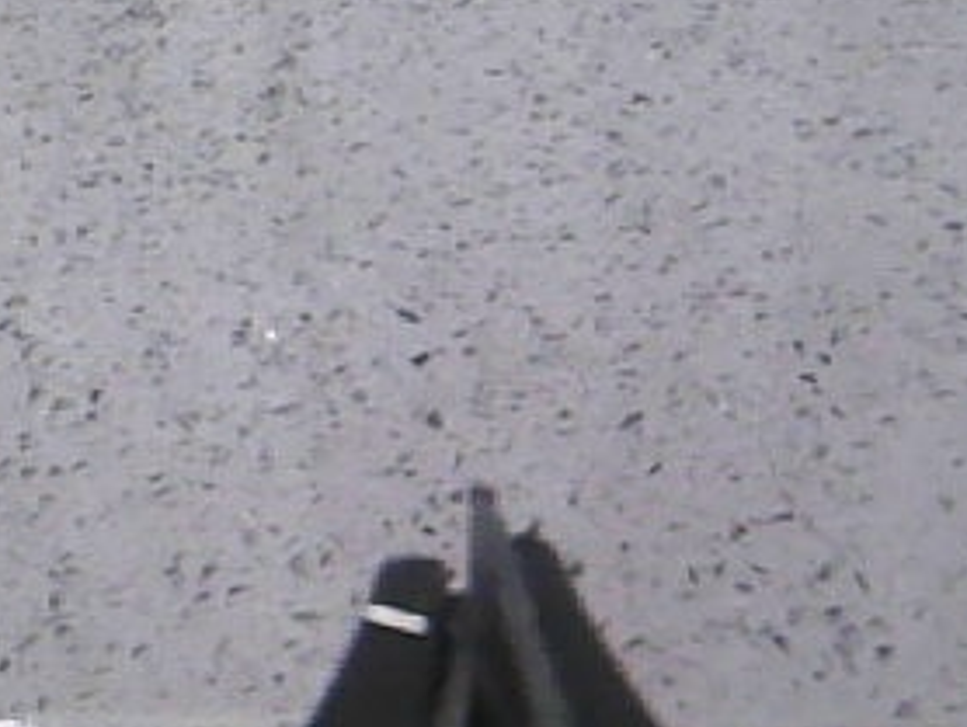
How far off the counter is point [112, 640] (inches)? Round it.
It's 0 inches up.
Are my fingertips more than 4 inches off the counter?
no
